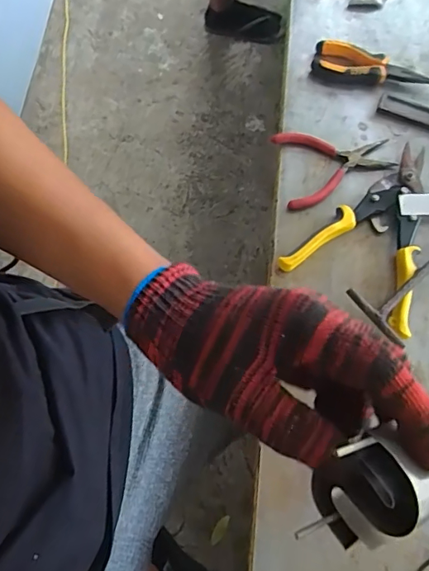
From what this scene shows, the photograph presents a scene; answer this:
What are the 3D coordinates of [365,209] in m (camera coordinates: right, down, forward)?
(0.176, -0.091, 0.563)

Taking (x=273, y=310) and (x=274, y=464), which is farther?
(x=274, y=464)

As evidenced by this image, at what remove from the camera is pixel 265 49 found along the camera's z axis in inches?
62.66

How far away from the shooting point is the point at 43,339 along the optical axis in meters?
0.434

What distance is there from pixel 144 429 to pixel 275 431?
1.005 ft

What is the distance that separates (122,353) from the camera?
496mm

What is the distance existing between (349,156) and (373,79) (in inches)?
4.88

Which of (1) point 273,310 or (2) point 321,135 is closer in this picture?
(1) point 273,310

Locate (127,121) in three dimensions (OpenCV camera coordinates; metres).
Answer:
(-0.269, -0.512, 1.488)

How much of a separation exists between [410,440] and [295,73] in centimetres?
56.2

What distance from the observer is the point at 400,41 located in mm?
661

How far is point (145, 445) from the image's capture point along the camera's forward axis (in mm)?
501

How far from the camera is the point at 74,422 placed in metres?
0.433

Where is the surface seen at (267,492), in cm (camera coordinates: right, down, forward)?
(5.3, 20.5, 49.4)

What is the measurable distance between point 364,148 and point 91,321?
0.391m

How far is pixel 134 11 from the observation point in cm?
161.4

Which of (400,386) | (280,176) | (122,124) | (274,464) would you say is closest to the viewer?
(400,386)

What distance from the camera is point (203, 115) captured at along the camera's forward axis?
150.0 cm

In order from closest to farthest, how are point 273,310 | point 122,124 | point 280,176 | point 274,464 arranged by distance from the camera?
point 273,310, point 274,464, point 280,176, point 122,124

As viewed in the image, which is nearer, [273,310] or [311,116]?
[273,310]

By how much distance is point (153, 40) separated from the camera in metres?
1.571

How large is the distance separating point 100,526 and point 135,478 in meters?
0.059

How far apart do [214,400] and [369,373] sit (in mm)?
76
